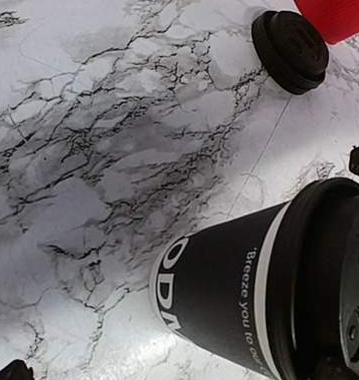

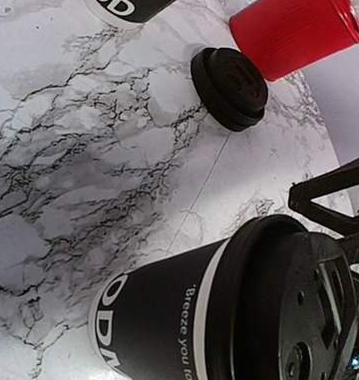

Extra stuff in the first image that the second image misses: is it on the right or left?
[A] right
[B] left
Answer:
B
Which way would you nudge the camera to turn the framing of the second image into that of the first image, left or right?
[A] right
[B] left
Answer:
B
